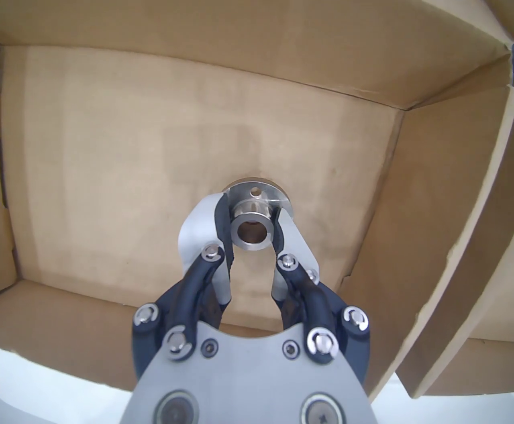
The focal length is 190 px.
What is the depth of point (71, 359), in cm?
12.4
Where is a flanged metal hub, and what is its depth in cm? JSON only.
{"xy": [249, 232], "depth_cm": 13.2}
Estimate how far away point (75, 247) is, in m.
0.15
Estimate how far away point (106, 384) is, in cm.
11.7
